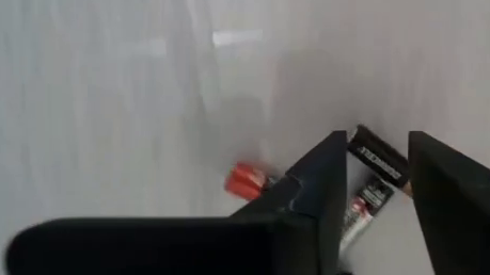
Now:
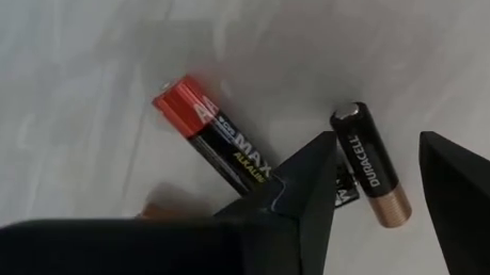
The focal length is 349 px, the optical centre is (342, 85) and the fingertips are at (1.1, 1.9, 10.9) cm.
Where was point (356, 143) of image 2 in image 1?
[365, 151]
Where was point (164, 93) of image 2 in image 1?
[228, 176]
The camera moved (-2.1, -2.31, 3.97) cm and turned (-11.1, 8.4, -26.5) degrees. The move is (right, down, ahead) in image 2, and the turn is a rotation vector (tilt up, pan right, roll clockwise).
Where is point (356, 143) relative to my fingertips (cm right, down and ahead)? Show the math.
Same point in image 1: (365, 151)
Lens distortion: small
Without the rotation = (365, 151) rotated by (11.1, -8.4, 26.5) degrees = (299, 77)
Parallax in y = 77 - 143 = -66 px
Pixels from centre = 77 - 85 = -8 px
Depth = (focal length · move down - pixels from centre · move ahead) / parallax = (349 · (-2.31) - (-8) · 3.97) / (-66) = (-806.19 - (-31.76)) / (-66) = -774.43 / (-66) = 11.7 cm
Right of the camera = (x - centre x) · depth / focal length = (356 - 342) · 11.7 / 349 = 0.5 cm
Down from the camera = (y - centre y) · depth / focal length = (143 - 85) · 11.7 / 349 = 1.9 cm
Offset = (right, down, depth) - fingertips = (0.5, 1.9, 11.7) - (1.1, 1.9, 10.9) = (-0.6, 0.0, 0.8) cm
Between the fingers? maybe
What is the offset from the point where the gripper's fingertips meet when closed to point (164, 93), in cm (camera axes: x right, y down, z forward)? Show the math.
Same point in image 1: (228, 176)
Lens distortion: small
Without the rotation = (228, 176) rotated by (11.1, -8.4, 26.5) degrees = (157, 38)
Parallax in y = 38 - 93 = -55 px
Pixels from centre = 38 - 85 = -47 px
Depth = (focal length · move down - pixels from centre · move ahead) / parallax = (349 · (-2.31) - (-47) · 3.97) / (-55) = (-806.19 - (-186.59)) / (-55) = -619.6 / (-55) = 11.3 cm
Right of the camera = (x - centre x) · depth / focal length = (164 - 342) · 11.3 / 349 = -5.8 cm
Down from the camera = (y - centre y) · depth / focal length = (93 - 85) · 11.3 / 349 = 0.3 cm
Offset = (right, down, depth) - fingertips = (-5.8, 0.3, 11.3) - (1.1, 1.9, 10.9) = (-6.9, -1.6, 0.4) cm
Between the fingers? no
